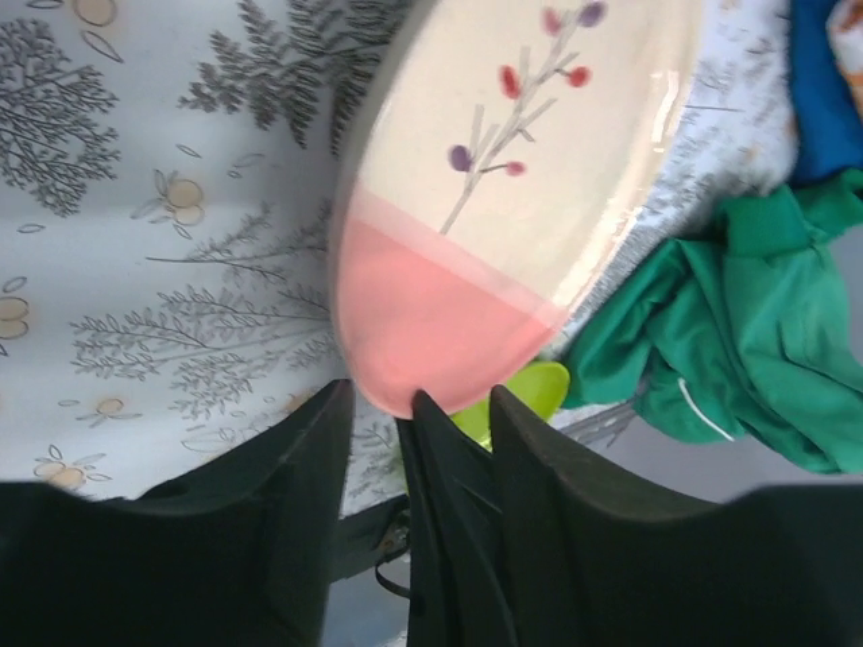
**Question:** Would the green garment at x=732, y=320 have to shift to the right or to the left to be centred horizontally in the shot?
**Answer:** left

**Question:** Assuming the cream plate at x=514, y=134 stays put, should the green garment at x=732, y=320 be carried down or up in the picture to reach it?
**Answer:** up

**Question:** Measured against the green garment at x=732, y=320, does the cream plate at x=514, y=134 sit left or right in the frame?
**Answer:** left

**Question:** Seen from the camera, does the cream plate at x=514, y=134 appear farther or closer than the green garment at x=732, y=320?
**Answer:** closer

